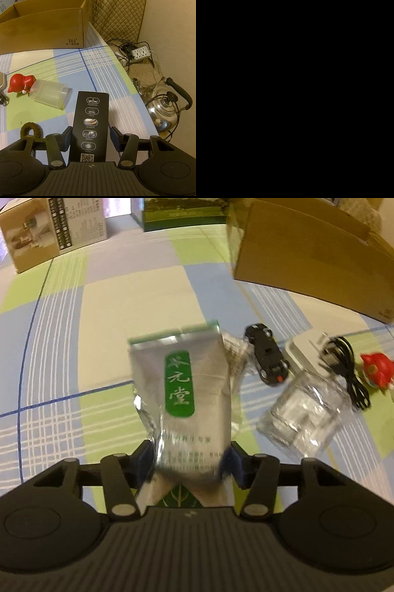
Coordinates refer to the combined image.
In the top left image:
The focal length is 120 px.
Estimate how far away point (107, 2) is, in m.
0.488
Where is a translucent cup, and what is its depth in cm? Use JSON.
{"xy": [49, 94], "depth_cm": 22.5}
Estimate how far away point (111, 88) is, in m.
0.262
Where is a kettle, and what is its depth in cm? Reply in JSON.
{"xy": [165, 111], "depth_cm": 41.3}
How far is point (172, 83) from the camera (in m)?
0.308
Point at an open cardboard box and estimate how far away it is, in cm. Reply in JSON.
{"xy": [39, 30], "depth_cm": 25.1}
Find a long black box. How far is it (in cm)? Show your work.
Location: (92, 111)
Endpoints: (73, 126), (107, 128)
Size in pixels = √((107 − 73)² + (128 − 126)²) = 34 px
Actual size ≈ 3.7 cm
Distance = focal length × actual size ÷ size in pixels = 120 × 3.7 ÷ 34 = 13.1 cm
